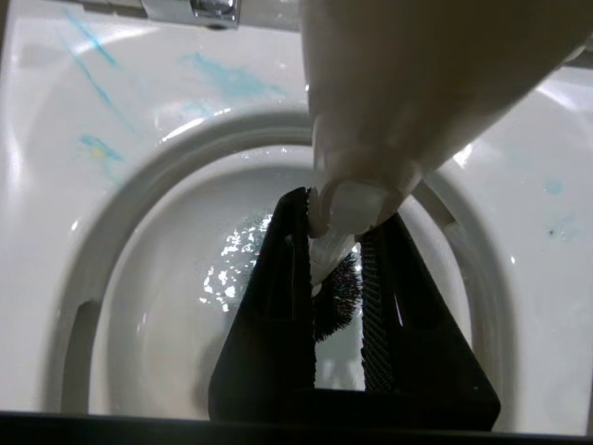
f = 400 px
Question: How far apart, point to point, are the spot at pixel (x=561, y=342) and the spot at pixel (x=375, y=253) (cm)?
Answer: About 21.6 centimetres, straight-line.

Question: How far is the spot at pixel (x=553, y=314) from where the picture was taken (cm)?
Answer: I'd say 24.8 centimetres.

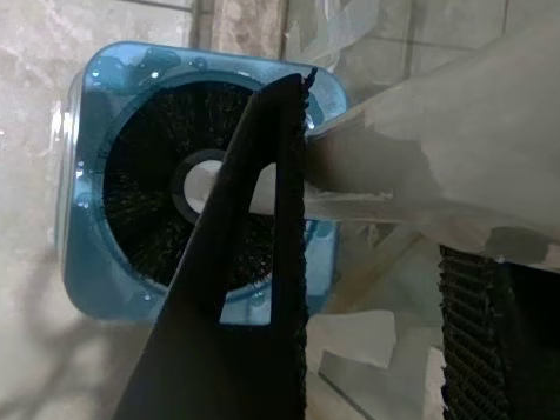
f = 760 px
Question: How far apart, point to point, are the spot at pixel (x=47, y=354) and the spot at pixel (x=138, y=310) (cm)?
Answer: About 18.5 centimetres, straight-line.

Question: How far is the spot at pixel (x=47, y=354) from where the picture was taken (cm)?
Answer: I'd say 43.7 centimetres.

